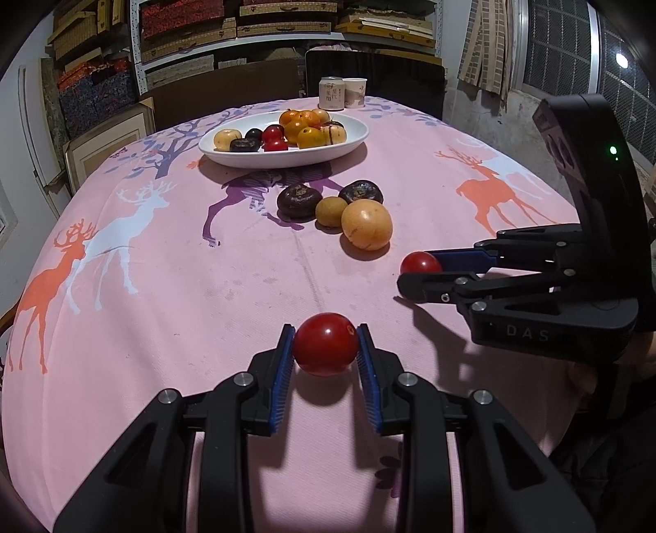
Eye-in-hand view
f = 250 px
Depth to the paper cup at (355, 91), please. The paper cup at (355, 91) sits about 53.1 cm away.
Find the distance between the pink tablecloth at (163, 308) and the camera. About 15.8 cm.
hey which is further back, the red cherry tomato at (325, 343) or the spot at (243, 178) The spot at (243, 178) is deeper.
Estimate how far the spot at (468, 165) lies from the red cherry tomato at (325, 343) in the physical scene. I'd say 39.2 cm.
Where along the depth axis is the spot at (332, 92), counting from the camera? Roughly 50.8 cm.
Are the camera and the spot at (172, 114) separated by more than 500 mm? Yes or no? yes
